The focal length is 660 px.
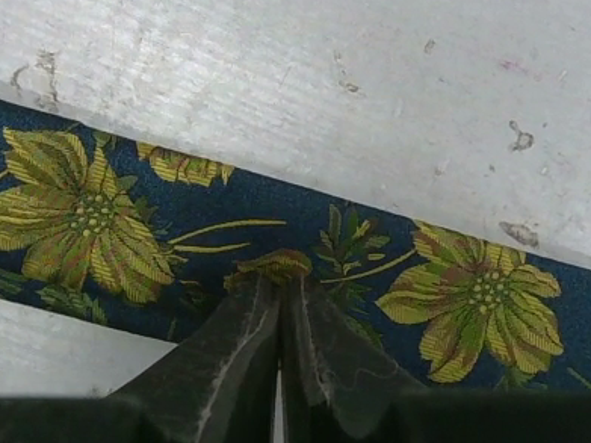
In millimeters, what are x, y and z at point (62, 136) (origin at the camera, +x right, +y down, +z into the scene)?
(-51, -19, 144)

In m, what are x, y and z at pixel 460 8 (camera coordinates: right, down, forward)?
(0.041, -0.053, 0.161)

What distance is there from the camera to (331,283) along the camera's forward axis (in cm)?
15.2

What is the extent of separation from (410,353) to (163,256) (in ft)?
0.20

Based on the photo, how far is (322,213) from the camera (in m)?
0.15

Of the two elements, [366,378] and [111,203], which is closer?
[366,378]

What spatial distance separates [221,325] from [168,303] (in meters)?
0.05

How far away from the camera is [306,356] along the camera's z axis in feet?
0.32

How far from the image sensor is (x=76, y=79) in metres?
0.15

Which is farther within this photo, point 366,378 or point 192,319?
point 192,319

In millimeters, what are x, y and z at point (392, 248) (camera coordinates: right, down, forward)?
(22, 6, 151)

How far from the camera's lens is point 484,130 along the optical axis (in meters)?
0.16

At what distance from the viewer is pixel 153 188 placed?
146 millimetres

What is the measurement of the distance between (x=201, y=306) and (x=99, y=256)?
26mm

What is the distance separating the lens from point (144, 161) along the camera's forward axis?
14.6 cm

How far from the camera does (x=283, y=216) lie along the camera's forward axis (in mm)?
149

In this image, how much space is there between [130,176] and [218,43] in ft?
0.13

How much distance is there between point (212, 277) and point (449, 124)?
0.226 feet

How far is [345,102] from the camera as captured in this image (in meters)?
0.16

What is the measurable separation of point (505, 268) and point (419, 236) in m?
0.02

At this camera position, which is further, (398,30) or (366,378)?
(398,30)
